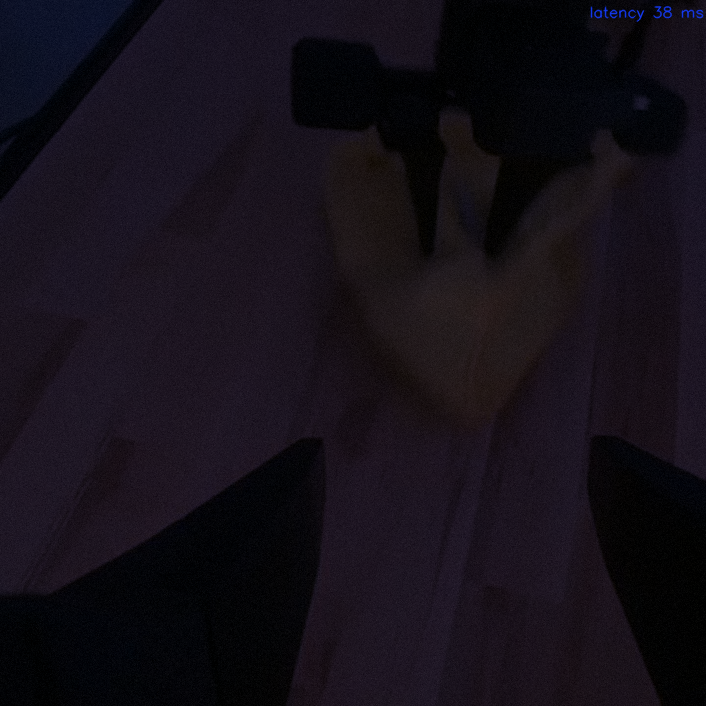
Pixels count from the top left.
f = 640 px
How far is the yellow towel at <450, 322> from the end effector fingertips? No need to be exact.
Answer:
About 19cm
